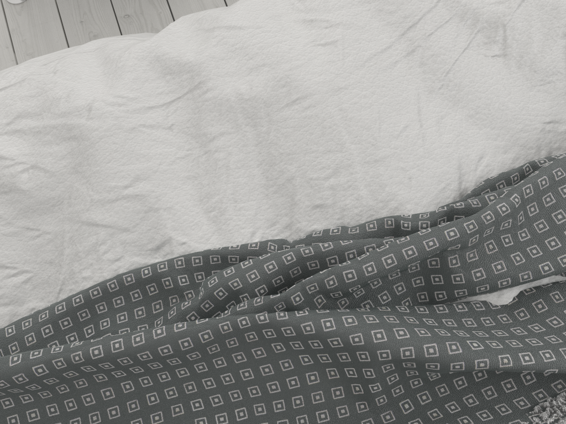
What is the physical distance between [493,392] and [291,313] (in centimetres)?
23

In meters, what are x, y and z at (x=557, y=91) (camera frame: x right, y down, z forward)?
(0.36, -0.16, 0.65)

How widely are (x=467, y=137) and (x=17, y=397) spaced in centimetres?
62

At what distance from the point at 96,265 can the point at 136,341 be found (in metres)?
0.14

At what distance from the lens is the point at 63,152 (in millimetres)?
670

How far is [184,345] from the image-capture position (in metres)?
0.52

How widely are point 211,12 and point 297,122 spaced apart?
0.80ft

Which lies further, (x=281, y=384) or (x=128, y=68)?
(x=128, y=68)

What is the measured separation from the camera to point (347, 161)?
0.61m

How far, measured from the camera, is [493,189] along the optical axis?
0.59 metres

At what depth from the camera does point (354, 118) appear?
622 mm

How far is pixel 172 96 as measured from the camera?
0.69 metres

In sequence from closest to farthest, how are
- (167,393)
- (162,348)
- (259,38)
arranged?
(162,348), (167,393), (259,38)

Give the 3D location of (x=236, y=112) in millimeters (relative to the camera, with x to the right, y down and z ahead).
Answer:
(-62, -133, 656)

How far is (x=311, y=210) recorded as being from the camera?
2.00ft

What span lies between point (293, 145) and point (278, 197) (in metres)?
0.07

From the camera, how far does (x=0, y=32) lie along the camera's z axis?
133 cm

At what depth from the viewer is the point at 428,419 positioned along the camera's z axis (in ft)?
1.69

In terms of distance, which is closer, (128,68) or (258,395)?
(258,395)

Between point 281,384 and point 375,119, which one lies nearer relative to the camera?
point 281,384

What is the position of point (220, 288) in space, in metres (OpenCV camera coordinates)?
(-0.07, 0.09, 0.55)

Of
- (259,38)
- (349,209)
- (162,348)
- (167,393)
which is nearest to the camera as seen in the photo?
(162,348)

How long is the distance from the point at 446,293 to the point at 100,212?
17.1 inches
